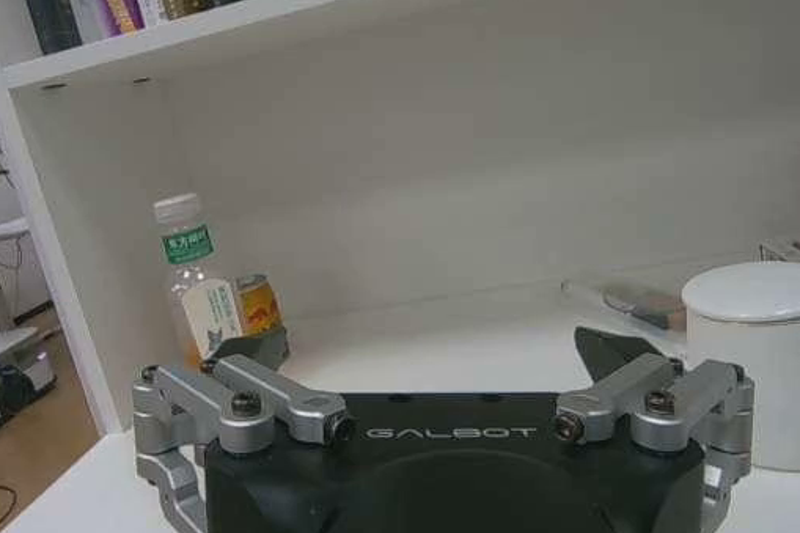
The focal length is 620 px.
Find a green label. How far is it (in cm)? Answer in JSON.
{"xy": [194, 244], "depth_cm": 54.1}
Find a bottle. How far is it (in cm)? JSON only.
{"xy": [203, 302], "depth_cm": 53.5}
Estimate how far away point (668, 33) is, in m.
0.62
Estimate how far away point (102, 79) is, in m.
0.58
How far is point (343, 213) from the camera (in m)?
0.72
